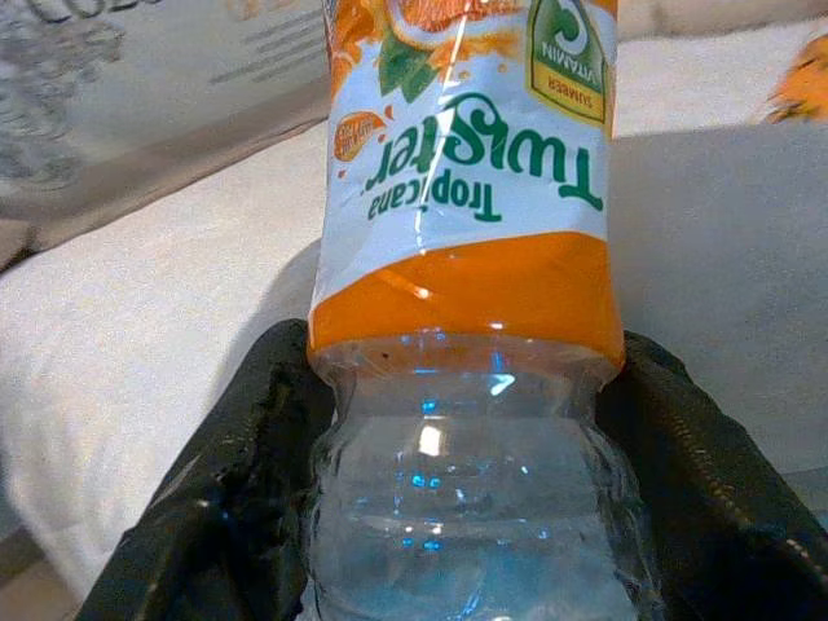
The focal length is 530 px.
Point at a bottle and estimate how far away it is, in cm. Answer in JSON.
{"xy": [472, 413], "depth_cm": 6.5}
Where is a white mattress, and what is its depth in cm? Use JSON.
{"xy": [131, 324], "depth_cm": 55.4}
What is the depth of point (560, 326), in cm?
6.5
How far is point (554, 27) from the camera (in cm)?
7.4
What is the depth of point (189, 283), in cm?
58.9
